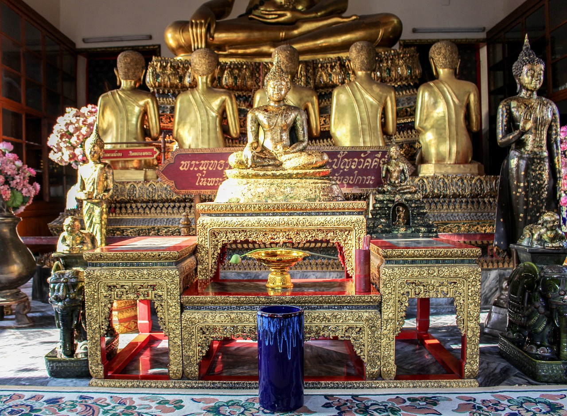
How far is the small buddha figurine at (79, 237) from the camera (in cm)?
301.2
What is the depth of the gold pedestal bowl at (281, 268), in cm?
272.5
